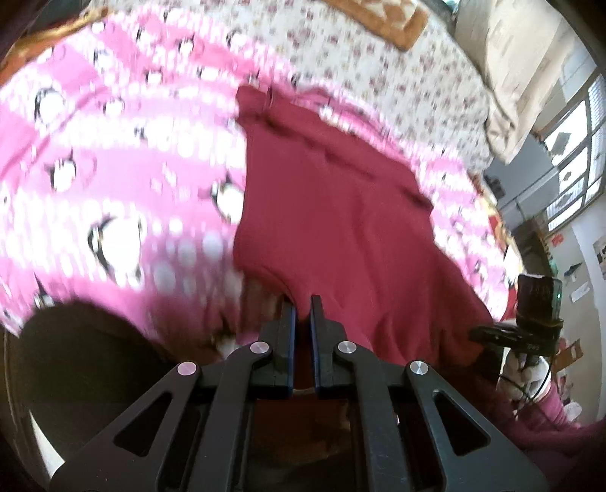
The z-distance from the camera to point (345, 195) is 28.9 cm.
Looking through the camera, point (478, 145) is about 71.3 cm away.
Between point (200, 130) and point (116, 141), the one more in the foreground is point (116, 141).
